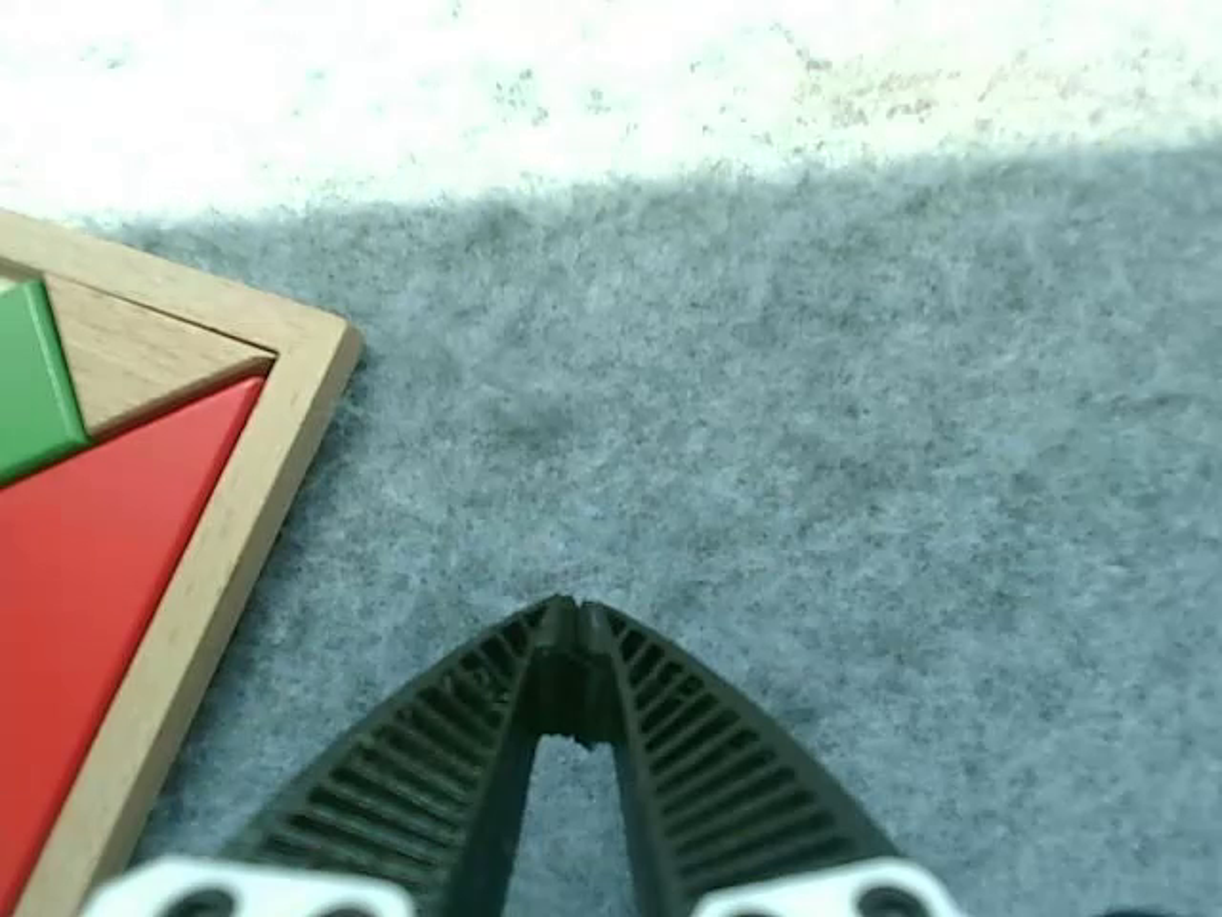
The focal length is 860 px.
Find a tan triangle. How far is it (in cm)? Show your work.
Location: (138, 362)
Endpoints: (119, 429), (160, 314)
Span in the image = √((160 − 119)² + (429 − 314)²) = 122 px
Real span ≈ 2.2 cm
Depth = focal length × real span ÷ span in the image = 860 × 2.2 ÷ 122 = 15.5 cm
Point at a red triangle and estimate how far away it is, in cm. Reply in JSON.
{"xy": [96, 530], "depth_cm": 14.4}
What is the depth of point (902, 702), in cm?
14.1
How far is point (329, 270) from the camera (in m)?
0.165
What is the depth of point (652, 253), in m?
0.163
